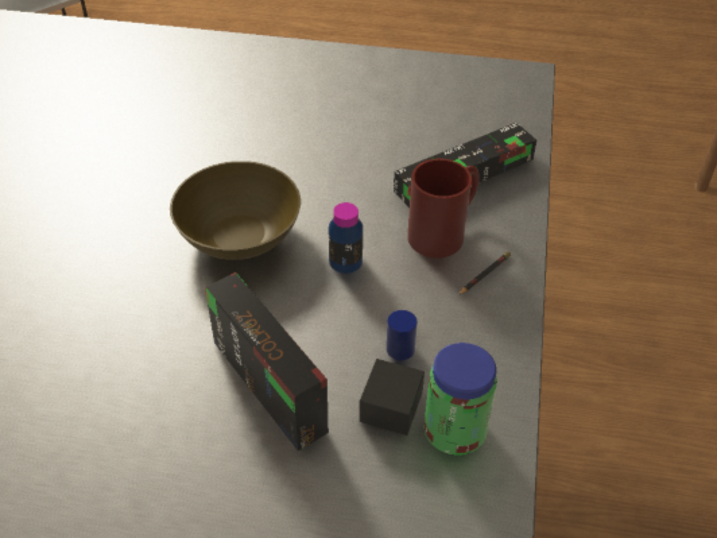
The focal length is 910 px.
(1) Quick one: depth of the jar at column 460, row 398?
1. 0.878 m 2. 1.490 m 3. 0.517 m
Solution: 1. 0.878 m
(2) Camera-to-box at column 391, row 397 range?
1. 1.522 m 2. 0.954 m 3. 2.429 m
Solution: 2. 0.954 m
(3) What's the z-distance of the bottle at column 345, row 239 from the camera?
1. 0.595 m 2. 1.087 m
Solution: 2. 1.087 m
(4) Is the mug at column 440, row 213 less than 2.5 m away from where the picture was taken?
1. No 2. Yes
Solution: 2. Yes
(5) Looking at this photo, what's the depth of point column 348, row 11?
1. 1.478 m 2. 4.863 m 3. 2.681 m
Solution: 3. 2.681 m
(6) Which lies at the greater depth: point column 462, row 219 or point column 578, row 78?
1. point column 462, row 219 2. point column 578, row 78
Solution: 2. point column 578, row 78
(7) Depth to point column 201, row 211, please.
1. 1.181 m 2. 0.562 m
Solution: 1. 1.181 m
